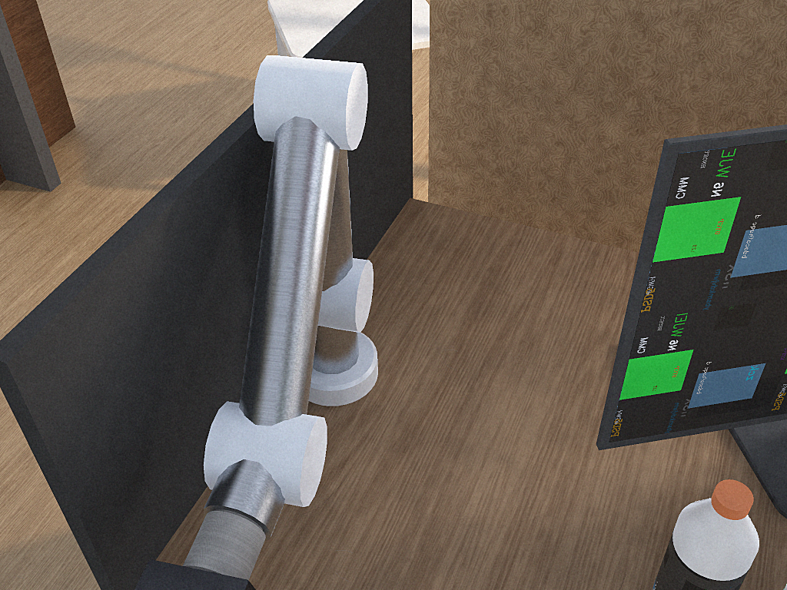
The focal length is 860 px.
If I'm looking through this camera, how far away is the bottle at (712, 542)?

70.4 centimetres

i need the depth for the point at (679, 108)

118.1 centimetres

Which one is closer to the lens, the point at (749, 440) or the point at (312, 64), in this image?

the point at (312, 64)

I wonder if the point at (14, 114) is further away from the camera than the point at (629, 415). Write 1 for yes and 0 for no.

1

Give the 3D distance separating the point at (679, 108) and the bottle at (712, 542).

67.6 centimetres

